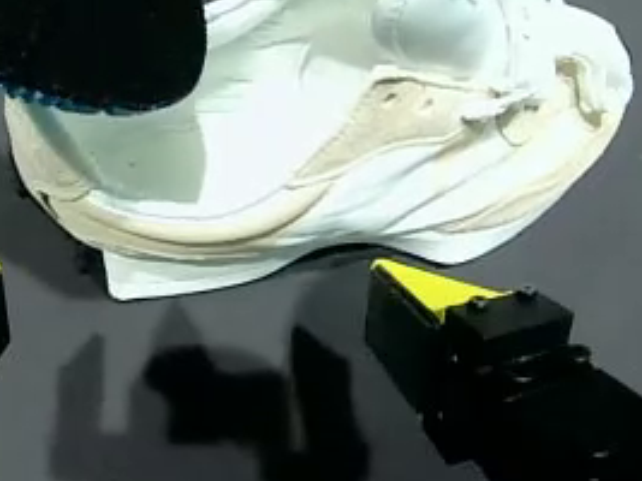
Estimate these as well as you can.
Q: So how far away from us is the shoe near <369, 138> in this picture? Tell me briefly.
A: That's 14.8 cm.
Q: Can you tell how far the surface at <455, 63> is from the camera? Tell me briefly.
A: Close to 14.4 cm.
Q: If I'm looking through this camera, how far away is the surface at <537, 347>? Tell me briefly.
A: It's about 8.6 cm away.
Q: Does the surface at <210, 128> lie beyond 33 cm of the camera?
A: nope
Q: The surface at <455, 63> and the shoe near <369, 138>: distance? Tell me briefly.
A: The distance is about 3.5 cm.
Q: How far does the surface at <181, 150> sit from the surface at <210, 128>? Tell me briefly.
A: My estimate is 1.6 cm.
